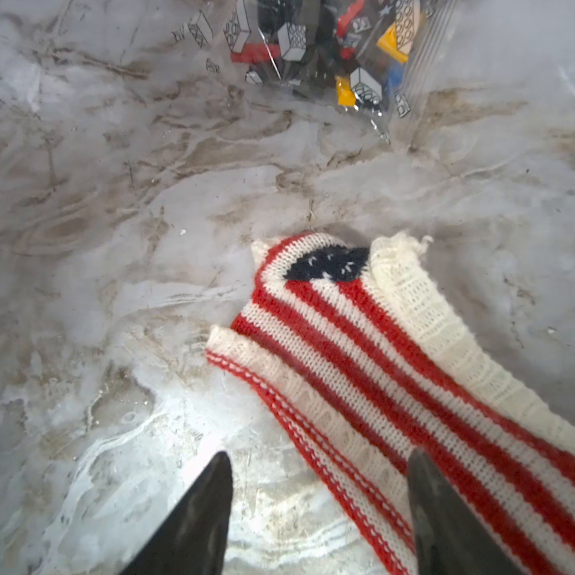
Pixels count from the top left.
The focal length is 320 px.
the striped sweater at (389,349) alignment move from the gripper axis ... Right: 0.029 metres, up: 0.009 metres
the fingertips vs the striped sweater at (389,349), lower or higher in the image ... Lower
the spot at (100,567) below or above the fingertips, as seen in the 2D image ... Below
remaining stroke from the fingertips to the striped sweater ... 0.041 metres
